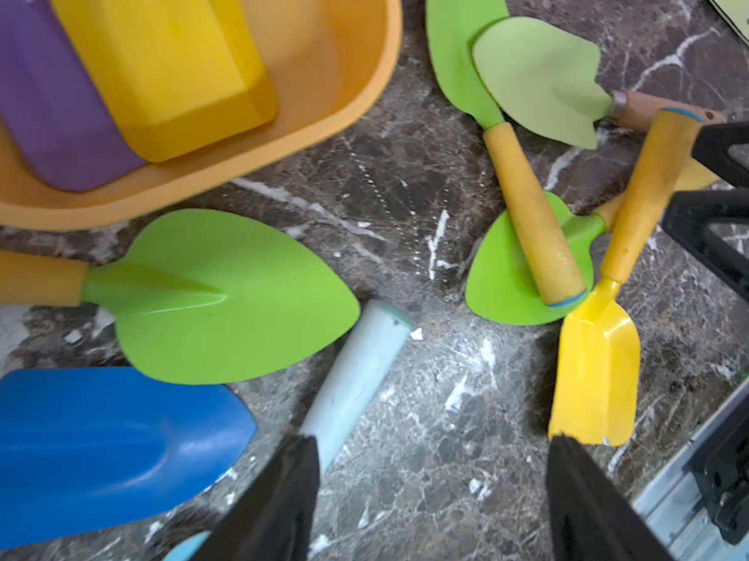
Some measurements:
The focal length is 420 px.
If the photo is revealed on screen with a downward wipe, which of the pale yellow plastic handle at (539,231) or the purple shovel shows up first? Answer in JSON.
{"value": "the purple shovel"}

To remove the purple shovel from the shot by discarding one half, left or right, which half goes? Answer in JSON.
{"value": "left"}

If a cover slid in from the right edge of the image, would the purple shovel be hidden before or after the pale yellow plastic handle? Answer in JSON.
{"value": "after"}

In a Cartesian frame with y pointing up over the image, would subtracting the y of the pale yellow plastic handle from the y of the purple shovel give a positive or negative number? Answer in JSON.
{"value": "positive"}

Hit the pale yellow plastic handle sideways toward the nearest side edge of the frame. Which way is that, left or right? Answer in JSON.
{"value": "right"}

